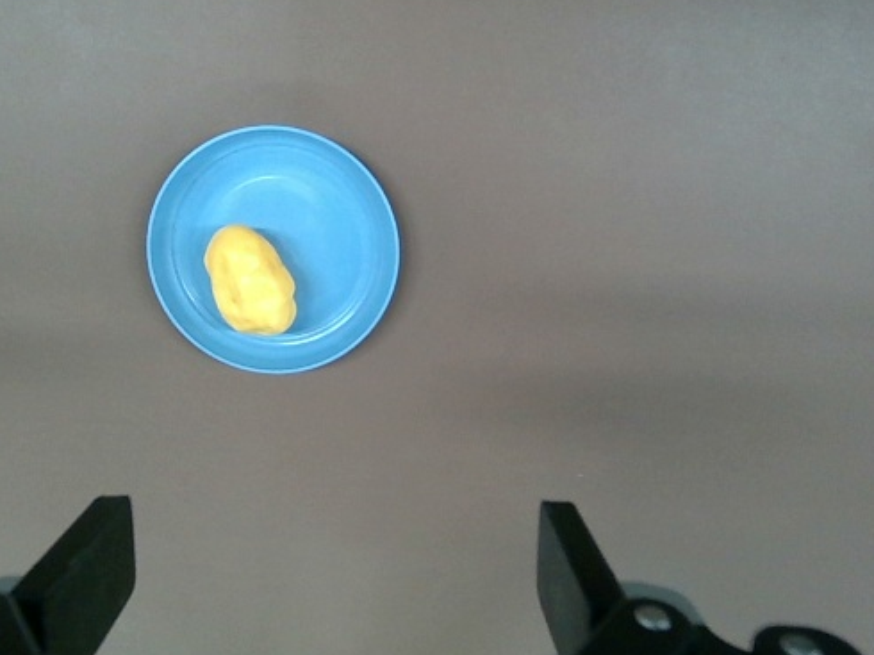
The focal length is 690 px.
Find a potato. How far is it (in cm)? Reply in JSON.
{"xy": [250, 279], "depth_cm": 51.4}
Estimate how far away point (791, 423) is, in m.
0.590
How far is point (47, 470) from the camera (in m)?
0.596
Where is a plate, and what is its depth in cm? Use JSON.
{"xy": [350, 200], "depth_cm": 55.2}
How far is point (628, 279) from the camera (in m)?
0.568
